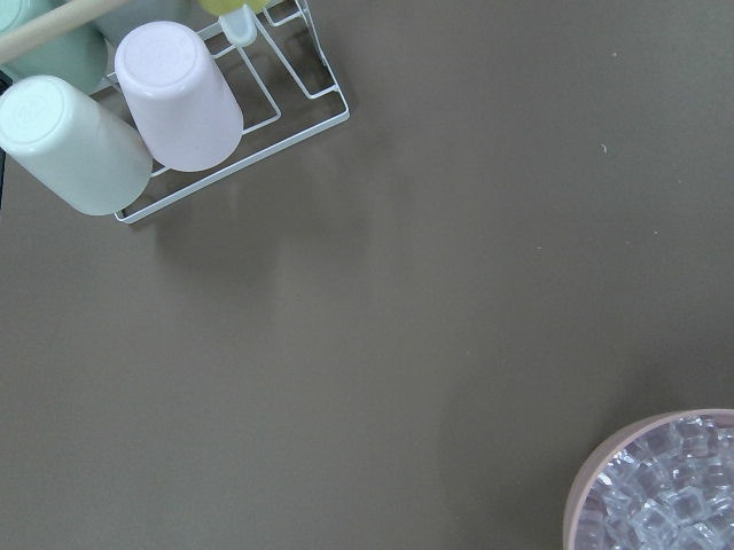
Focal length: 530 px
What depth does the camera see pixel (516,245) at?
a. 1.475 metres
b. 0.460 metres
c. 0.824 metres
b
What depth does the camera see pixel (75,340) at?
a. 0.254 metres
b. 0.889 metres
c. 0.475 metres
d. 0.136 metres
c
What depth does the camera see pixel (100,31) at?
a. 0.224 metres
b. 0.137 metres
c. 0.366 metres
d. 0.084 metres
c
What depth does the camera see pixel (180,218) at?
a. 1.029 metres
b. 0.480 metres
b
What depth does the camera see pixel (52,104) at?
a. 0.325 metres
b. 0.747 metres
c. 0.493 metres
a
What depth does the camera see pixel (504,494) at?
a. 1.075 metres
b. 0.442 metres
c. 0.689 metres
b
